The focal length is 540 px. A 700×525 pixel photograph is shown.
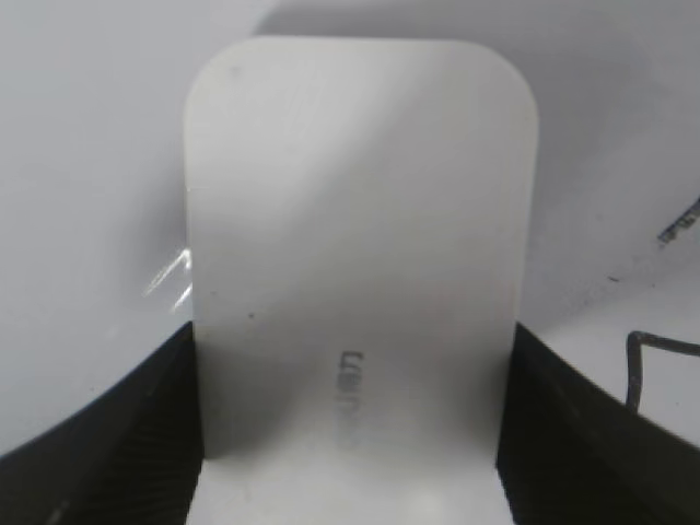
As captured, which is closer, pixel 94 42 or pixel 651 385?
pixel 94 42

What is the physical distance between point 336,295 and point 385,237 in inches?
0.55

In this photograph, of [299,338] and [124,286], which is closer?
[299,338]

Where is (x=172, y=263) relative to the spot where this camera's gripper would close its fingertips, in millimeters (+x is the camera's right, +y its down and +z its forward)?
(-48, -20, 27)

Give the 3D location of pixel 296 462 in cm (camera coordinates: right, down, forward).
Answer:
(-1.1, 4.3, 10.6)

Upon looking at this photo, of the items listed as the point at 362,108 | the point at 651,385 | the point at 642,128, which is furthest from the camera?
the point at 651,385

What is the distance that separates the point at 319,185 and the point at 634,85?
0.270 feet

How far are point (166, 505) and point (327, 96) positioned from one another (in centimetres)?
7.3

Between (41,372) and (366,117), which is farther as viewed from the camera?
(41,372)

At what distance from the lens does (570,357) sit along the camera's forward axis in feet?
0.491

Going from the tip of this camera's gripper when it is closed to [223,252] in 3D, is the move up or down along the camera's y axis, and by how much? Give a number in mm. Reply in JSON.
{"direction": "up", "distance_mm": 24}

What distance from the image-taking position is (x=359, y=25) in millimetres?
125

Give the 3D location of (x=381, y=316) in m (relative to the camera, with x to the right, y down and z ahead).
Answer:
(0.005, 0.014, 0.098)

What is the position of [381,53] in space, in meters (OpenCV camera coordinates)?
(0.005, -0.032, 0.090)

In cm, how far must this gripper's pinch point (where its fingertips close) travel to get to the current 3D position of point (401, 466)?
2.6

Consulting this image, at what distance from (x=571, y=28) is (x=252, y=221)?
8.5 cm

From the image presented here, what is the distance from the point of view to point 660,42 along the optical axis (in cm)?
12.2

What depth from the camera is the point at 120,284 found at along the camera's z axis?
0.151 metres

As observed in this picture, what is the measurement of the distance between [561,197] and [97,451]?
4.48 inches

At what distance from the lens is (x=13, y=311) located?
0.511ft

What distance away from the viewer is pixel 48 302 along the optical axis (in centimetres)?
15.4

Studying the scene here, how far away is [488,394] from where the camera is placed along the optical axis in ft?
0.337

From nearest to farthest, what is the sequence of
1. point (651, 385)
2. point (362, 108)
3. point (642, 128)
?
point (362, 108) → point (642, 128) → point (651, 385)

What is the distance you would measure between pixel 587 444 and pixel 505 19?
0.092 metres

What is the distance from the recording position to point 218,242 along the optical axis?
97mm

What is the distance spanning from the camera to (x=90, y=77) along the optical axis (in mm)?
132

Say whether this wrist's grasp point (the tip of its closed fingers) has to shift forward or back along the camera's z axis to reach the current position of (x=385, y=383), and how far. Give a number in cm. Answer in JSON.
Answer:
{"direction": "back", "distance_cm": 2.0}
